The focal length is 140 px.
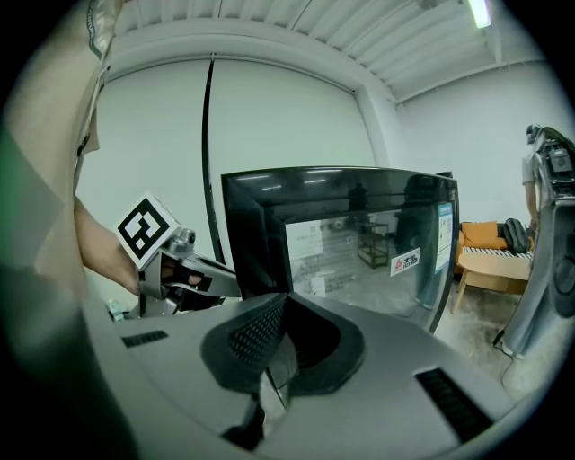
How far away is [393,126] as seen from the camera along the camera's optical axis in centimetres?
135.7

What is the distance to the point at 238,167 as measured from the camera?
34.80 inches

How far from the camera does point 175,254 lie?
0.428 feet

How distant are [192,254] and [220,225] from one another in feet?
2.544

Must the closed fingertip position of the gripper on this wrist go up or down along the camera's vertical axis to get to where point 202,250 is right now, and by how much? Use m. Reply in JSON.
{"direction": "down", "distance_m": 0.095}

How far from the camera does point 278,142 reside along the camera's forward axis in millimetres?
965

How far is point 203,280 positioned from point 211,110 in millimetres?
1219

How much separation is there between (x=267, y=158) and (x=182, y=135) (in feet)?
2.061

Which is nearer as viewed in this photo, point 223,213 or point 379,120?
point 223,213

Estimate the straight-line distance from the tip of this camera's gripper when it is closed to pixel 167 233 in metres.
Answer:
0.133

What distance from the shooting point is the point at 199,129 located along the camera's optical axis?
708 mm

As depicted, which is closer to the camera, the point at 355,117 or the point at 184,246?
the point at 184,246

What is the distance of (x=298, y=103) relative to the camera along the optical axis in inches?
39.45

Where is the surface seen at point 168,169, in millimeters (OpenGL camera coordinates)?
(-772, 374, -664)

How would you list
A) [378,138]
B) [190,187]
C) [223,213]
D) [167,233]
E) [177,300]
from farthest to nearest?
[378,138]
[223,213]
[190,187]
[177,300]
[167,233]

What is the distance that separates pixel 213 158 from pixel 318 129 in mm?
949

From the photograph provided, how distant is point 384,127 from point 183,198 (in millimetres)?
2164

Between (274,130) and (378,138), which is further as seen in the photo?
(378,138)

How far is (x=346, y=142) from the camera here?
1.208m

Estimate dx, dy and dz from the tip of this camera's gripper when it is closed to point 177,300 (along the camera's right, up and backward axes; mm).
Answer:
(-148, -49, -38)

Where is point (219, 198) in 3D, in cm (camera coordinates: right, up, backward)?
(-47.2, 20.1, -86.2)

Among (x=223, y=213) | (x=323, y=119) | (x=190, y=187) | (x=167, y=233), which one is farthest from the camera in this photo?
(x=323, y=119)

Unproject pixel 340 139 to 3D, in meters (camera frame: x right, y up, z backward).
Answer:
(0.532, 0.887, -1.182)

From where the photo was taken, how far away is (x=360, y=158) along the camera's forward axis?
1.285 metres

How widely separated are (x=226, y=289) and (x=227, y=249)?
85.0 cm

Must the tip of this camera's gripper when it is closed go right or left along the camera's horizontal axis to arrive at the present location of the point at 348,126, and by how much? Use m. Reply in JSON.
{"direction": "right", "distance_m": 0.666}

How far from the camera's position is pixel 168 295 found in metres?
0.139
